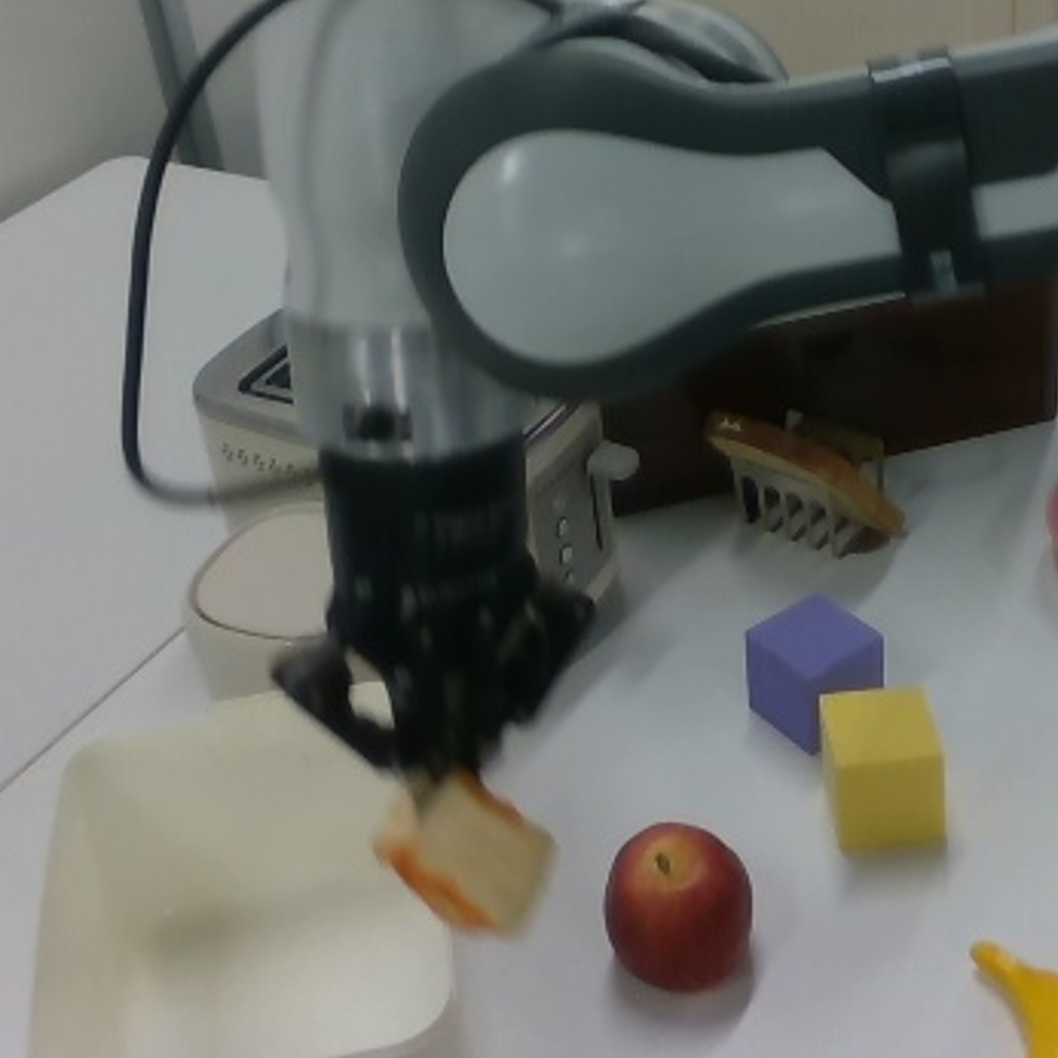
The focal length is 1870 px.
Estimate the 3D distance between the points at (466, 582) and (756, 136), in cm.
23.7
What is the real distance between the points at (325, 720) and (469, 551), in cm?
8.5
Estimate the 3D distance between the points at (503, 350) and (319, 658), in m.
0.210
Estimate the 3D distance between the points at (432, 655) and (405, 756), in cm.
4.5
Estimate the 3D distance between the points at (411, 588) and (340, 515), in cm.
3.6
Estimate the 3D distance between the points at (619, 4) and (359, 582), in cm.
22.6
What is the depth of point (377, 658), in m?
0.686
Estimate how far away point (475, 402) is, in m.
0.635
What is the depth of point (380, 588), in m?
0.664
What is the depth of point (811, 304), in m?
0.510
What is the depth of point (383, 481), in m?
0.646
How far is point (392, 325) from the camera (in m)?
0.618
